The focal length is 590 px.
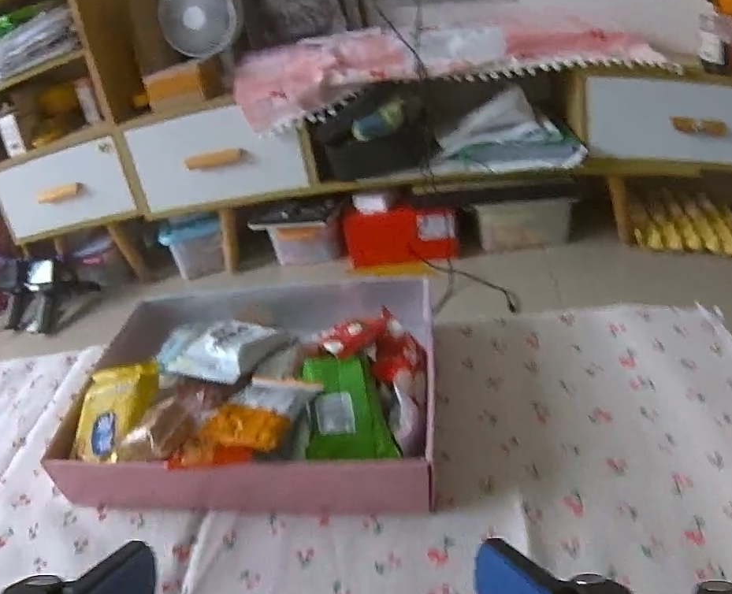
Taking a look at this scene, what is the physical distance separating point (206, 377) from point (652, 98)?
1003 mm

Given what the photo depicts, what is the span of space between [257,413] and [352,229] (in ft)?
3.000

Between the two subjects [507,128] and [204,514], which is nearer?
[204,514]

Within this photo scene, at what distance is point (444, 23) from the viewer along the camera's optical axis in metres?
1.135

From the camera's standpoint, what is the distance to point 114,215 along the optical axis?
1.242 meters

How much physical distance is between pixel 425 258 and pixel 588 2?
2.380 ft

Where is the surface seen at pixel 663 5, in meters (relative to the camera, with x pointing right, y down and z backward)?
(0.687, -0.707, -1.124)

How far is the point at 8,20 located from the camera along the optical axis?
99.3 centimetres

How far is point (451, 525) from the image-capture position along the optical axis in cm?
31.5

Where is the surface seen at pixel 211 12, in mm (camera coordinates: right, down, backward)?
(-303, -611, -1106)

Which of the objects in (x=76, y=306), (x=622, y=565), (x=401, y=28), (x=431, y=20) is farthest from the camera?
(x=76, y=306)

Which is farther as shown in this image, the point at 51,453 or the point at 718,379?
the point at 718,379

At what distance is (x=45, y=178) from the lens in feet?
3.929

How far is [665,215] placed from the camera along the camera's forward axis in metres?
1.219

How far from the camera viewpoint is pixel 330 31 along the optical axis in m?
1.248

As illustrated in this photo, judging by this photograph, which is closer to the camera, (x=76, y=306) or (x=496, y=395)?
(x=496, y=395)

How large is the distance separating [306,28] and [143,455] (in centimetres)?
116.1

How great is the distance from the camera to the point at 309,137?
3.691 feet

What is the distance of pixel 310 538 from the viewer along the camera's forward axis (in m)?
0.319

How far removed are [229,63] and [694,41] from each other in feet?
3.510

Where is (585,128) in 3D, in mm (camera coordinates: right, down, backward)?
(421, -339, -1056)

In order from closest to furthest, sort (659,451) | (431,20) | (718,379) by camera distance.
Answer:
1. (659,451)
2. (718,379)
3. (431,20)

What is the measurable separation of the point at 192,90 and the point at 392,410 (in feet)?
3.131
